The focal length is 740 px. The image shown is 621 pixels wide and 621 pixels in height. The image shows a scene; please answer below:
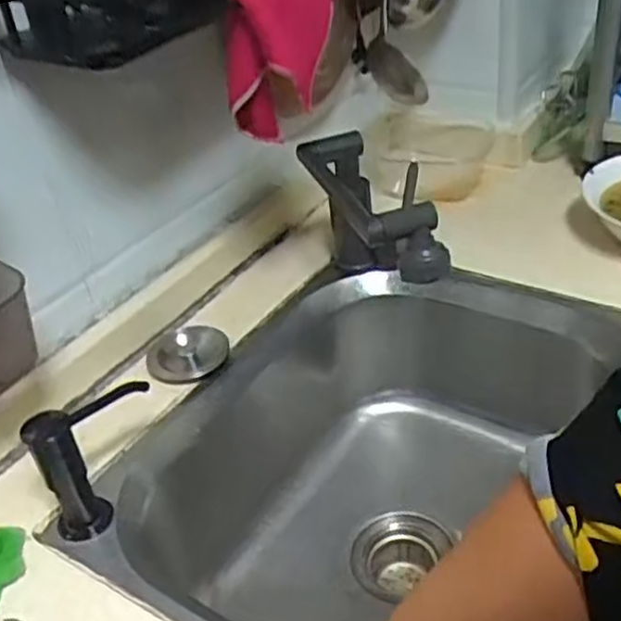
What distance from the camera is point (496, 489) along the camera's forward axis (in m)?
0.859

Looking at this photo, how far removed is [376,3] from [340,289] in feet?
1.145

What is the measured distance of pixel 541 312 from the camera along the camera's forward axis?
0.802 m

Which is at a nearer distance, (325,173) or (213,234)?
(325,173)

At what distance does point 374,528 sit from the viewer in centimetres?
82.0

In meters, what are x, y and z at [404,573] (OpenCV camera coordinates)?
(0.109, 0.305, 0.849)

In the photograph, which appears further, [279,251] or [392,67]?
[279,251]

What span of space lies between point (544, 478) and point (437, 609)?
0.079 metres

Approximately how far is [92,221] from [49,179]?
6.3 cm

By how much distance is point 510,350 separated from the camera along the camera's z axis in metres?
0.865

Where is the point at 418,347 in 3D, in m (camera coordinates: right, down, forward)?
(0.136, 0.046, 0.929)

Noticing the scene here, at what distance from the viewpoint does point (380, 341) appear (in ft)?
3.067

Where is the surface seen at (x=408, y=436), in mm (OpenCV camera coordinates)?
(120, 154, 899)

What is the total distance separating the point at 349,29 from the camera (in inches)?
39.52

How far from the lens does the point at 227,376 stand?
2.602ft

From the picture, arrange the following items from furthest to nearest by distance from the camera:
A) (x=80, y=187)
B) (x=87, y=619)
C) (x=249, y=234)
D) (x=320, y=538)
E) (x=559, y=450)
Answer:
(x=249, y=234), (x=320, y=538), (x=80, y=187), (x=87, y=619), (x=559, y=450)

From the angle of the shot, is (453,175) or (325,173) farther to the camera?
(453,175)

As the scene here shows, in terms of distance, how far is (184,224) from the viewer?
0.888m

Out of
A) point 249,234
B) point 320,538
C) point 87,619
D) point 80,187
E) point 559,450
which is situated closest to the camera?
point 559,450

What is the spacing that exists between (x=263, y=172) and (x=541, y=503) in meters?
0.667

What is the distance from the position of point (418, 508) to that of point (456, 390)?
0.169m

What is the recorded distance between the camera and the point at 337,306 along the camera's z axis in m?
0.903

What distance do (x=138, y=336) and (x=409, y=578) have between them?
0.416m
